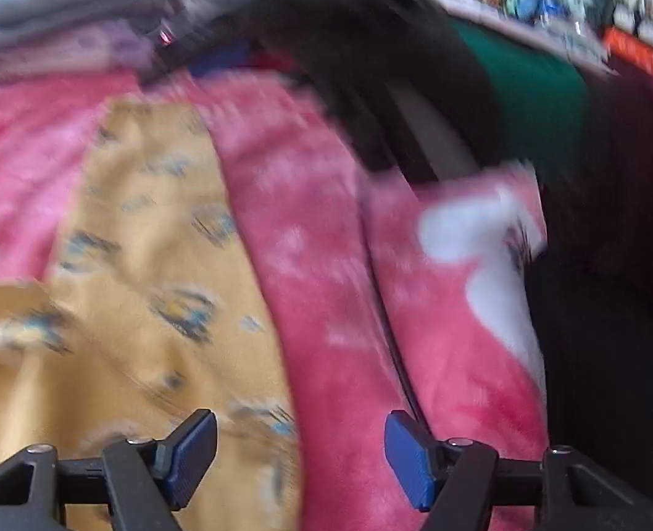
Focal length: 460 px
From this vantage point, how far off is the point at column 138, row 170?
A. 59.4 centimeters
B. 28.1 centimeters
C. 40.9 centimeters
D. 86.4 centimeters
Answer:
B. 28.1 centimeters
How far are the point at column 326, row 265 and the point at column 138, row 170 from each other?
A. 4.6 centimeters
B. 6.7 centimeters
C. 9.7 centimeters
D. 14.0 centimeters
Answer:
D. 14.0 centimeters
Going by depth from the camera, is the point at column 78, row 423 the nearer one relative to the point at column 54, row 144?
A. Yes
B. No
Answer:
A. Yes
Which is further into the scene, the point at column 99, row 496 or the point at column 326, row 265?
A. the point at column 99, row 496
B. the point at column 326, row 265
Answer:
B. the point at column 326, row 265
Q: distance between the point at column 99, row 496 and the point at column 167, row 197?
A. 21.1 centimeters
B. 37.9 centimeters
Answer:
A. 21.1 centimeters
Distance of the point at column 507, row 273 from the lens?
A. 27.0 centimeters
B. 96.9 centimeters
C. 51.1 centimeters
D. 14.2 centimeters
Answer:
A. 27.0 centimeters
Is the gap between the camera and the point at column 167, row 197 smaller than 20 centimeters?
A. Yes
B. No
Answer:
B. No
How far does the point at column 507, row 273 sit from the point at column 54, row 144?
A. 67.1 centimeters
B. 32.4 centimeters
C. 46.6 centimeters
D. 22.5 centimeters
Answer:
B. 32.4 centimeters
